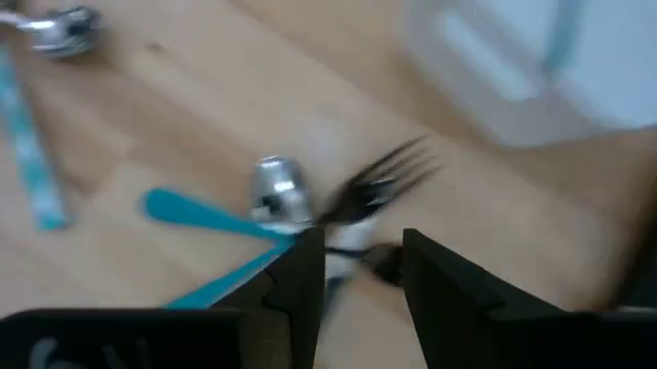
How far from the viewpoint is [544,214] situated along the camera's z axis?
7.56 inches

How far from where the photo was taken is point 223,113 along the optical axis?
20.4 cm

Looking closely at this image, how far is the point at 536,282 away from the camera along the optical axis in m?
0.189

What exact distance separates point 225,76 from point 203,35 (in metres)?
0.031

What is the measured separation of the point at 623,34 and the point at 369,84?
12.7cm

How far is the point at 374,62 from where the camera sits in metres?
0.203

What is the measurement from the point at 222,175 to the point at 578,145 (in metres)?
0.212

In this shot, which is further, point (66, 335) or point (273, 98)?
point (273, 98)

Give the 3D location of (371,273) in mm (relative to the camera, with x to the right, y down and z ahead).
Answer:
(22, 51, 193)

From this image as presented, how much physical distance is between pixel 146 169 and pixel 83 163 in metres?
0.041

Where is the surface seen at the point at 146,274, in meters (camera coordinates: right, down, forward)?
(-0.112, 0.054, 0.197)

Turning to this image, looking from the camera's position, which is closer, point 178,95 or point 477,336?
point 477,336

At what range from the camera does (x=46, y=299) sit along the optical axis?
0.650 feet

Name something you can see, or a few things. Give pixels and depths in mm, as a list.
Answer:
- fork (382, 182): 196 mm

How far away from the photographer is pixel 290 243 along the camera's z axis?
0.196 meters

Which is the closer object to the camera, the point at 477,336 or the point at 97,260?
the point at 477,336

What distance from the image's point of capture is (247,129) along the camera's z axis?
202 mm

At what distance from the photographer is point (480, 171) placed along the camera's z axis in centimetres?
19.5
